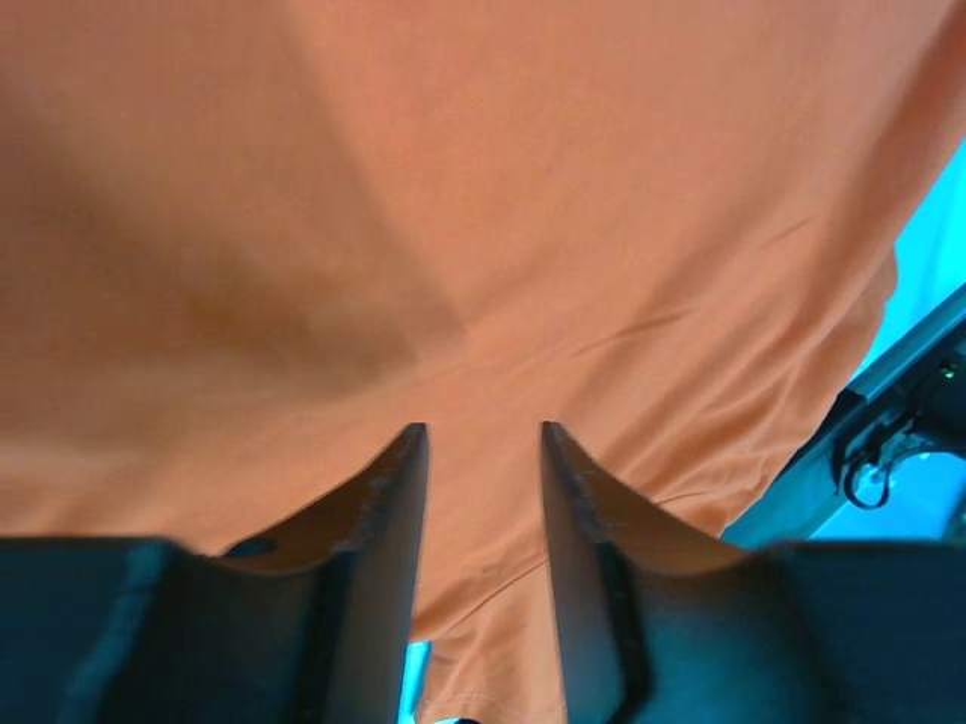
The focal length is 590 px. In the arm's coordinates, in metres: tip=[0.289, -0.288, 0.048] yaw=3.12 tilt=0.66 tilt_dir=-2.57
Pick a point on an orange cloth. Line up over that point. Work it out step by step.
Orange cloth: pixel (304, 227)
Spot straight below the gripper: (421, 378)
Offset right in the picture ≈ -0.027 m
Offset up in the picture ≈ 0.050 m
Picture right, in the arm's axes = (cos(yaw), sin(yaw)) = (cos(3.12), sin(3.12)) = (-1.000, 0.022)
Picture up, in the arm's axes = (-sin(yaw), cos(yaw)) = (-0.022, -1.000)
Move = offset right * picture right + offset up * picture up = -0.027 * (-1.000, 0.022) + 0.050 * (-0.022, -1.000) = (0.026, -0.051) m
Goal = tip + move = (0.289, -0.288) + (0.026, -0.051) = (0.315, -0.339) m
Distance to move = sqrt(0.026^2 + (-0.051)^2) = 0.057 m
Lined up to begin with (within 0.02 m)? 0.057 >= 0.02, so no
